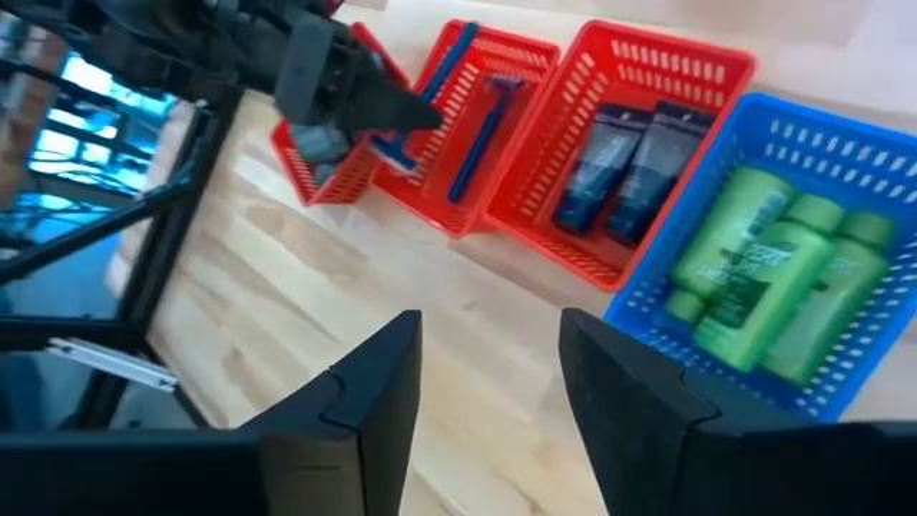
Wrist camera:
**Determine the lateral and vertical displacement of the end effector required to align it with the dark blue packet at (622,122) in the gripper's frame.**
right: 0.11 m; up: 0.03 m

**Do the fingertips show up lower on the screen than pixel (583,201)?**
yes

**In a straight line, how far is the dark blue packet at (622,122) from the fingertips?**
approx 0.27 m

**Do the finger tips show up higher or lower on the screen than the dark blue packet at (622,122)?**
lower

